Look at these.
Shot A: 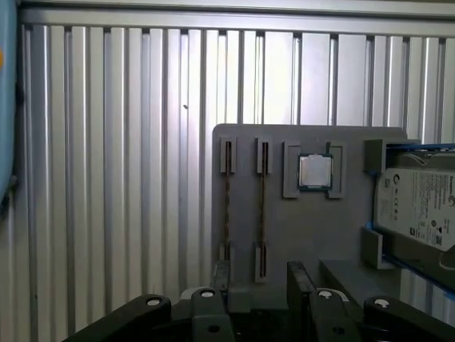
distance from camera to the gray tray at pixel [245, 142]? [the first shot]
about 32.5 cm

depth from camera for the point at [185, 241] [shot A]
about 33.9 cm

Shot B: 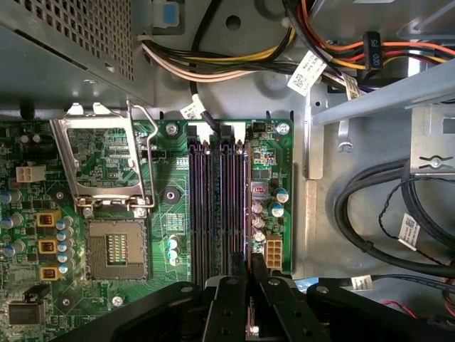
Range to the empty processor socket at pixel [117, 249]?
about 18.9 cm

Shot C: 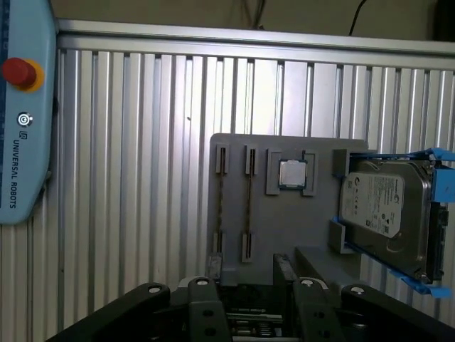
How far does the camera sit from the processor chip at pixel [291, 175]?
about 35.2 cm

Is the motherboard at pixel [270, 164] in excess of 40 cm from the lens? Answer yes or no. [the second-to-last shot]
no

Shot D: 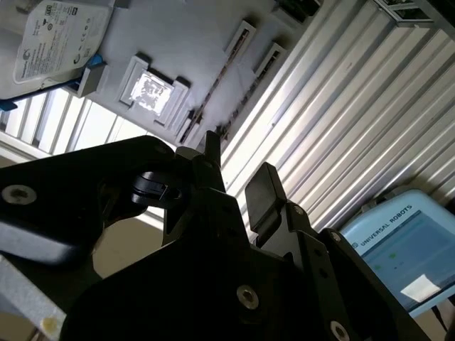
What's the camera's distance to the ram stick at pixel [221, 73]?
about 30.0 cm

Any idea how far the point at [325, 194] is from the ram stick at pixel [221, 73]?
about 21.0 cm

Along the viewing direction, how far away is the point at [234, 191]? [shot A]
about 32.8 cm

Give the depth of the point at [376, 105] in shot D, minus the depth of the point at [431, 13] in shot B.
18.4 cm

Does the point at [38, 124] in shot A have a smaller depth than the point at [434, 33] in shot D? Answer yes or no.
no

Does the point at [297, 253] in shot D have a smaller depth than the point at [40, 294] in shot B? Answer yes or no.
yes

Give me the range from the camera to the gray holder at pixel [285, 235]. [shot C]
about 36.7 cm

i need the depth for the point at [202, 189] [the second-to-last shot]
about 36.6 cm

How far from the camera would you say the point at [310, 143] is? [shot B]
about 18.7 cm

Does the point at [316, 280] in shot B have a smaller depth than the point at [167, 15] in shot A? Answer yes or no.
yes

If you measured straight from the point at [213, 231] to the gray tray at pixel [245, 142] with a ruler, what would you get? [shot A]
about 9.9 cm

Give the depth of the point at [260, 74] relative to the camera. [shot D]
about 29.7 cm

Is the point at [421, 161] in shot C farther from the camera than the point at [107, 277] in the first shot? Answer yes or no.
no

